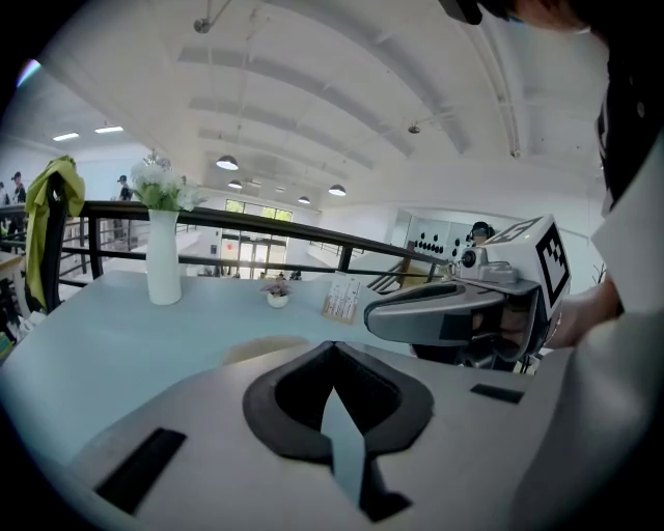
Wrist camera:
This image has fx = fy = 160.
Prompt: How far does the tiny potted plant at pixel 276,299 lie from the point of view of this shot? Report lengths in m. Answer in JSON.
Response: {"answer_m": 0.43}

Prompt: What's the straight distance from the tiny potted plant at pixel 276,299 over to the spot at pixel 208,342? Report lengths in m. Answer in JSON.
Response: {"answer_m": 0.22}

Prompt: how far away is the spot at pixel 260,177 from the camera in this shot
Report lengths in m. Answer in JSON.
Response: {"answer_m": 5.26}

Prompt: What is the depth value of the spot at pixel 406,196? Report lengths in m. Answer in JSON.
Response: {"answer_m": 3.97}

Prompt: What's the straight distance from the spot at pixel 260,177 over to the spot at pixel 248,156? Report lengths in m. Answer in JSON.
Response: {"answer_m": 1.14}

